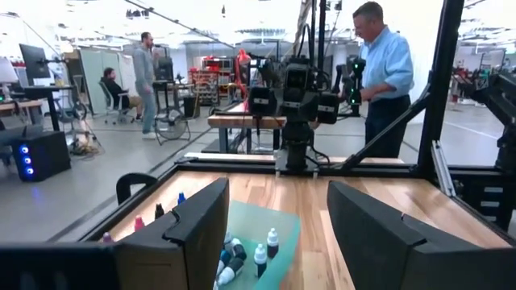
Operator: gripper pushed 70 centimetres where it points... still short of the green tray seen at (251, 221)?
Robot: no
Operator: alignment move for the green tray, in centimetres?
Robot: left: 2.5, then down: 22.3
